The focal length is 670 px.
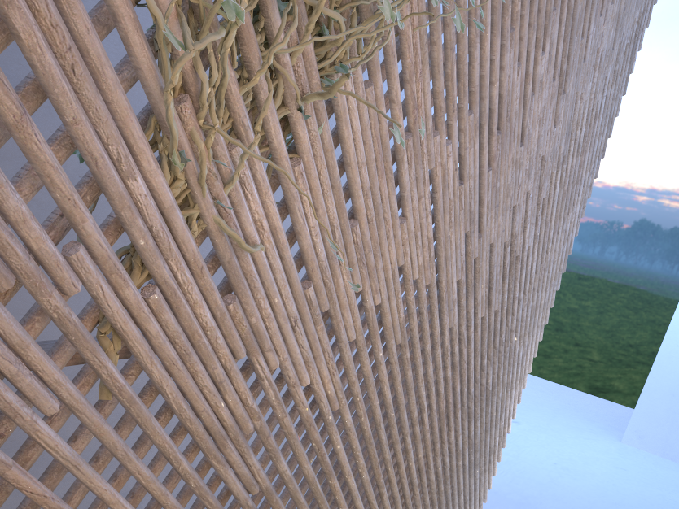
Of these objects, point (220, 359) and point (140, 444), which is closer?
point (140, 444)

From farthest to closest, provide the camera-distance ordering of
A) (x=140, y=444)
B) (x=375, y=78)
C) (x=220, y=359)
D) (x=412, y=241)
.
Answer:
1. (x=412, y=241)
2. (x=375, y=78)
3. (x=220, y=359)
4. (x=140, y=444)

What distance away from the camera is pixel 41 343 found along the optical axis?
48.7 inches

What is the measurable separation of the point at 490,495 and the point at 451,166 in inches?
158

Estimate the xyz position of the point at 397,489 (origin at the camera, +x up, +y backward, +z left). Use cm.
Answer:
(-97, -275, -25)

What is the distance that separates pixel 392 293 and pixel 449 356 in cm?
82

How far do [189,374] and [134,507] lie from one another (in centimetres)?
32

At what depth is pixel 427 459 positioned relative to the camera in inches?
122

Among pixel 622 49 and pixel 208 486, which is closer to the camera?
pixel 208 486

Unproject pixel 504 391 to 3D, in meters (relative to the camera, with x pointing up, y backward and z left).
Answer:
(-0.80, -4.09, -1.01)

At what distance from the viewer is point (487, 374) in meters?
3.64

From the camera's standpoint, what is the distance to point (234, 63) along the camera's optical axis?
1.33 meters

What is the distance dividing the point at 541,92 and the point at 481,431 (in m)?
1.82

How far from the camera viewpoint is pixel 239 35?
4.48 ft

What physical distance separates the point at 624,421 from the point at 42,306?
9982 mm

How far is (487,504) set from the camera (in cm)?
531

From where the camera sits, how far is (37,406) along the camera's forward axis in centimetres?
106

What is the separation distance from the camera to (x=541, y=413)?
9.00 m

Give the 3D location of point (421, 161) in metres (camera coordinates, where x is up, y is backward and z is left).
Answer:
(0.24, -2.13, -0.23)

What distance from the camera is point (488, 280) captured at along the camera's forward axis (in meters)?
3.08

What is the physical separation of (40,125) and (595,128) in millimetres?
2827

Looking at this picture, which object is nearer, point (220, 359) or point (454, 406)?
point (220, 359)

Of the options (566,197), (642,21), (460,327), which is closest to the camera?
(460,327)
